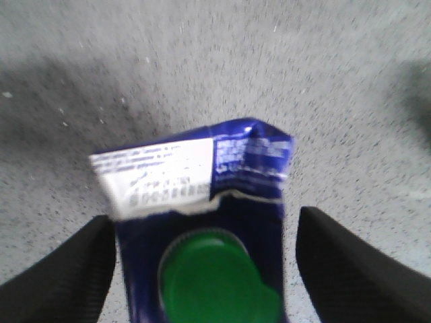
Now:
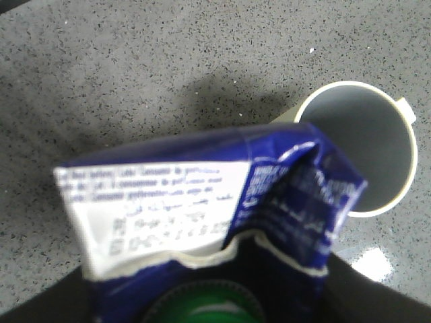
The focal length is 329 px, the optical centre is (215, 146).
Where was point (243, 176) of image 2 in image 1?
moved
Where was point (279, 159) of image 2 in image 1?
moved
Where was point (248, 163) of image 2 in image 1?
moved
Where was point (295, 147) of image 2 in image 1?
moved
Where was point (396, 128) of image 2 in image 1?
out of view
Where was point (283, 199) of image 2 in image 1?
on the gripper
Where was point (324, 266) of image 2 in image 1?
on the gripper
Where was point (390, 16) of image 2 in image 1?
out of view
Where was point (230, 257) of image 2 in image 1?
moved
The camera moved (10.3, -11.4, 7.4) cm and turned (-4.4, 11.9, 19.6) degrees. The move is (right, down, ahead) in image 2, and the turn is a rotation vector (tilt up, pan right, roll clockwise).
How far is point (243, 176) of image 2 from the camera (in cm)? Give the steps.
Same point in image 1: it moved, so can't triangulate
Depth by eye ≈ 6.6 cm
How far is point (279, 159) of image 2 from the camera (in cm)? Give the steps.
Same point in image 1: it moved, so can't triangulate
Depth by eye ≈ 6.9 cm
